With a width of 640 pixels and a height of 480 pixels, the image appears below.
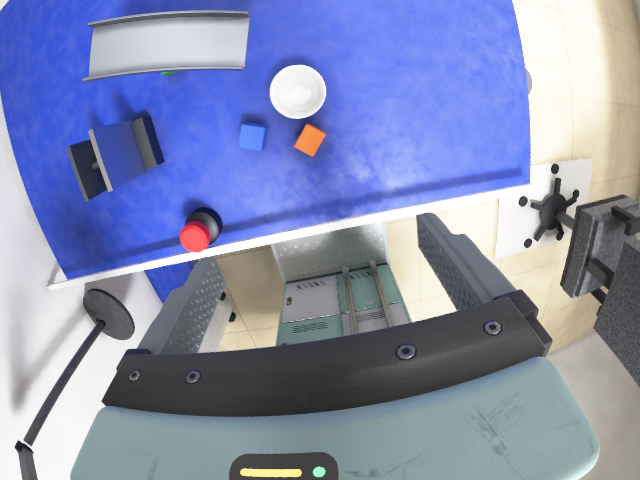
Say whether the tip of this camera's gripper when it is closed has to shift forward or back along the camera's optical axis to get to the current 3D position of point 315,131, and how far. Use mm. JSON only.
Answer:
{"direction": "forward", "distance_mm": 397}

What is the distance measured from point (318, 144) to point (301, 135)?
39 millimetres

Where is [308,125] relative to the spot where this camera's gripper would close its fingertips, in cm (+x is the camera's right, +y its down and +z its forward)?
(-2.0, -23.5, 39.2)

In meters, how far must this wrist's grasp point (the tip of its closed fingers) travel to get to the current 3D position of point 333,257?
1.298

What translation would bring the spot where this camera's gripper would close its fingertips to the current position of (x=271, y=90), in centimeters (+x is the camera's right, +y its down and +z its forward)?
(-9.1, -29.3, 34.4)

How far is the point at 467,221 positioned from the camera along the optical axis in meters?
1.537

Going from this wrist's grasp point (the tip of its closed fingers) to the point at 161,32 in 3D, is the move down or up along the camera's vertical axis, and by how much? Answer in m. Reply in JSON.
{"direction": "up", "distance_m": 0.368}

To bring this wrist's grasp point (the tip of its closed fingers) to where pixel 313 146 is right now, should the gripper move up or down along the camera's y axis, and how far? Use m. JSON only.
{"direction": "up", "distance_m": 0.196}

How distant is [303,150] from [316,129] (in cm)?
5.1

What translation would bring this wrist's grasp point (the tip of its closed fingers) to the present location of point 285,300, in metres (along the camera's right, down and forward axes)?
(-0.162, 0.283, 1.195)

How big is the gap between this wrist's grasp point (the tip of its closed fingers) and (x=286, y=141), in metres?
0.500

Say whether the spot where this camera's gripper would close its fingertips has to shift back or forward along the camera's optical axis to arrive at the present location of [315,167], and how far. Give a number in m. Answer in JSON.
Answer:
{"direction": "forward", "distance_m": 0.471}

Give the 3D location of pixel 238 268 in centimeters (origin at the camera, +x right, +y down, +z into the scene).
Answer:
(-48.5, 17.0, 166.0)

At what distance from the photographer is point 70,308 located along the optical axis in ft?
2.645

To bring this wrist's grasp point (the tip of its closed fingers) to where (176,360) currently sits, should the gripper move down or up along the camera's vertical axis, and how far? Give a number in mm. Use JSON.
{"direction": "down", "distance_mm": 26}

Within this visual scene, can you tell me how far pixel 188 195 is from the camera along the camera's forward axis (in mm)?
646

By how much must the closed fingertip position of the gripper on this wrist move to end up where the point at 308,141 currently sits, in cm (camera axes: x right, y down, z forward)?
(-2.1, -20.6, 40.6)

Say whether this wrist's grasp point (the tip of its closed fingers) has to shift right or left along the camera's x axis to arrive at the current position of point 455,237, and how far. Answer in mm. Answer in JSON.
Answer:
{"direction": "right", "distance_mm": 60}

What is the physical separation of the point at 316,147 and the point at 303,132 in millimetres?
41

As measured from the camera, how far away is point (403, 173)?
0.630m
